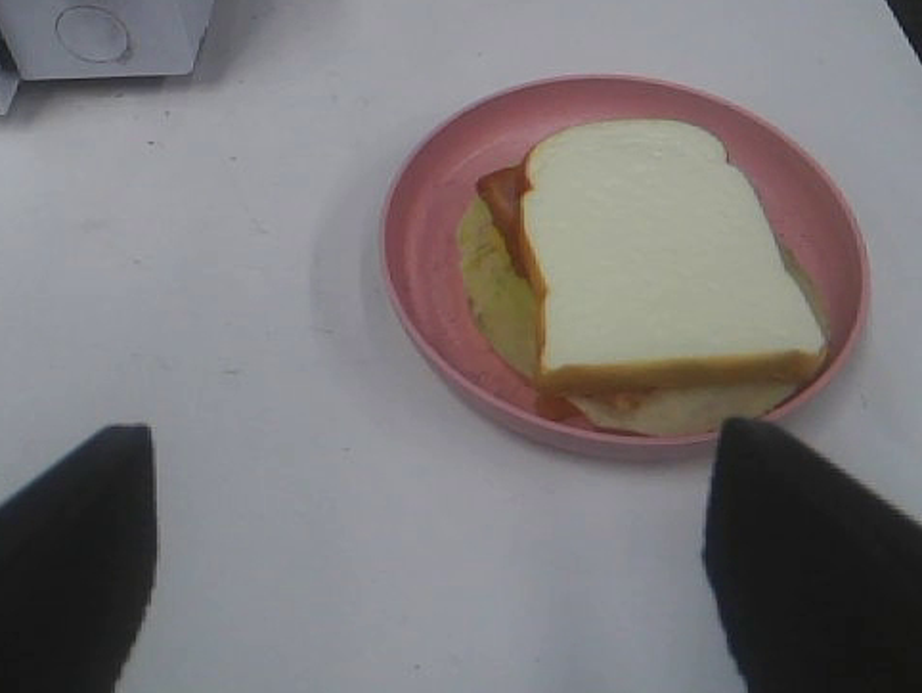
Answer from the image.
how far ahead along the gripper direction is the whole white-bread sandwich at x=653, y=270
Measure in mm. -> 252
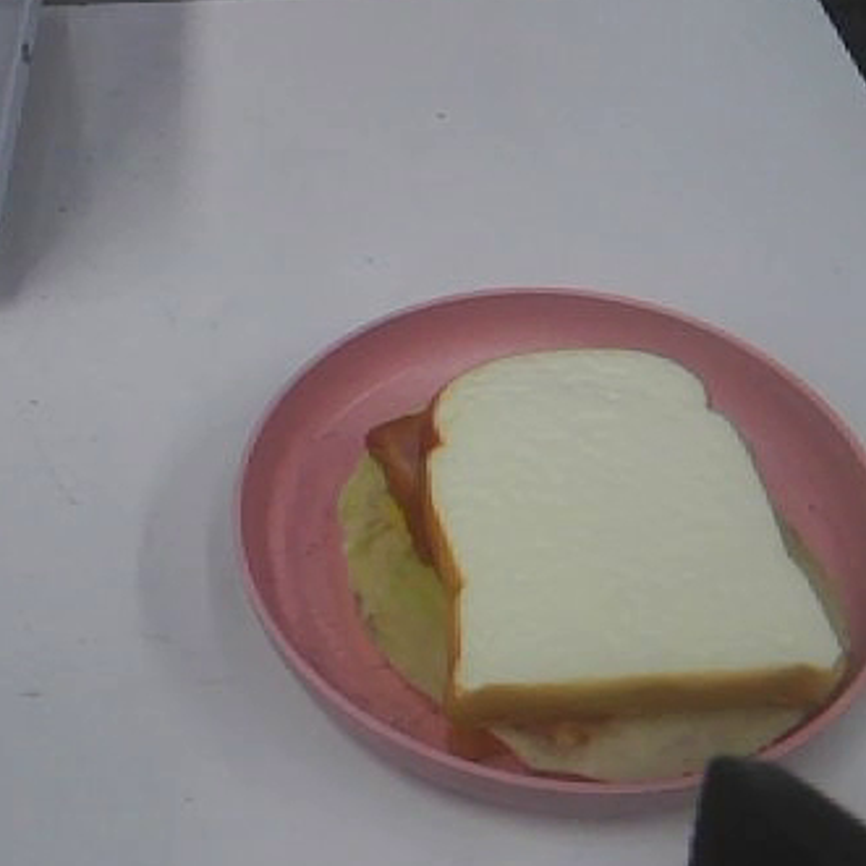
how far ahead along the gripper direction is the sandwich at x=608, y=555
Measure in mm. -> 252
